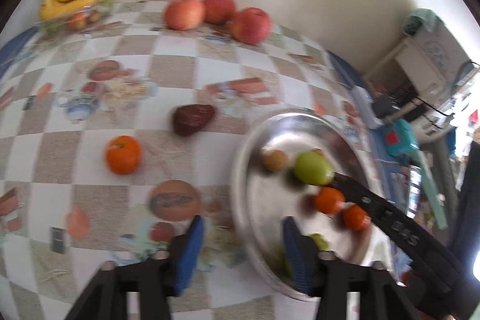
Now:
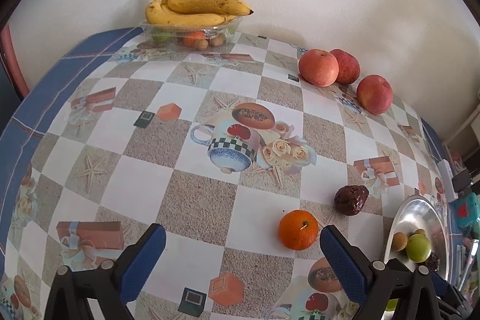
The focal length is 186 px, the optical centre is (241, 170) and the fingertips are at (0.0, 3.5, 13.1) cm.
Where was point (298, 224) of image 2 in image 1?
[112, 146]
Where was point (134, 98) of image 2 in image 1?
[24, 89]
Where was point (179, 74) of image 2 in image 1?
[56, 57]
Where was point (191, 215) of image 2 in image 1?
[51, 164]
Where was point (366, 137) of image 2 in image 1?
[227, 63]
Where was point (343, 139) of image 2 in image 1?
[193, 68]
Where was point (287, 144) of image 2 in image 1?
[128, 85]
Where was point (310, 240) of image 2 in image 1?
[130, 162]
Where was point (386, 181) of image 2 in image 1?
[254, 100]
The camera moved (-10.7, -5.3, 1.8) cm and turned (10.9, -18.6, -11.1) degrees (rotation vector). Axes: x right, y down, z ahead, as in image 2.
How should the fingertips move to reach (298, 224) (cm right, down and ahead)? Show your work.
Same point in image 1: (112, 146)
Lens distortion: too large to triangulate
Depth by eye ≈ 14.5 cm
Right of the camera ≈ 4.7 cm
Down from the camera ≈ 4.5 cm
Offset = (right, down, depth) − fingertips = (4.7, 4.5, 14.5) − (0.0, 3.5, 13.1) = (4.7, 1.0, 1.4) cm
Is that point where the fingertips would close? maybe
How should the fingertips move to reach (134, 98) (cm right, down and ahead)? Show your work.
Same point in image 1: (24, 89)
Lens distortion: too large to triangulate
Depth by eye ≈ 21.1 cm
Right of the camera ≈ -14.6 cm
Down from the camera ≈ -9.9 cm
Offset = (right, down, depth) − fingertips = (-14.6, -9.9, 21.1) − (0.0, 3.5, 13.1) = (-14.6, -13.4, 8.0) cm
Is that point where the fingertips would close? no
